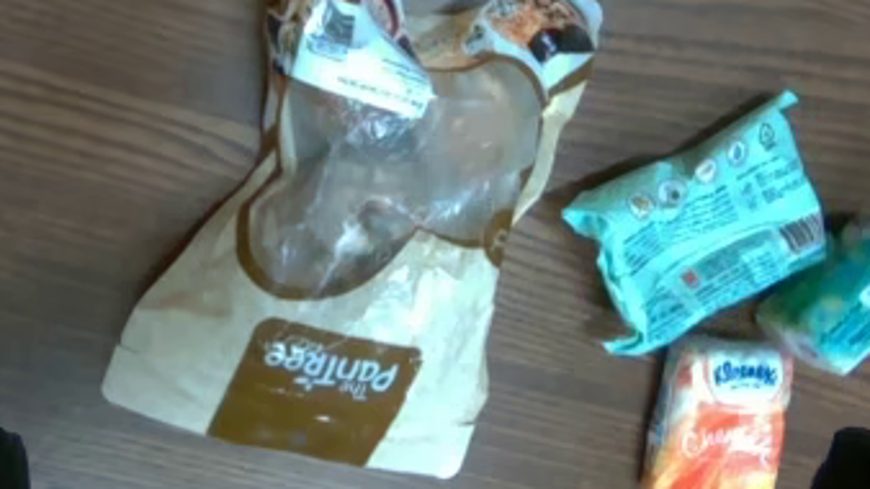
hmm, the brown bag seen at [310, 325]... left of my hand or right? Left.
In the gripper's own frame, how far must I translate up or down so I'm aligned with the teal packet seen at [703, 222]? Down: 10.3cm.
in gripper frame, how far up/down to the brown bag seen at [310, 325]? Down: 11.8cm.
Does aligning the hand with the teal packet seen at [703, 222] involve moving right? Yes.
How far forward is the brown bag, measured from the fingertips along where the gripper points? 18.5cm.
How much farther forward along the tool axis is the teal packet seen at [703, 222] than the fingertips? 23.6cm.
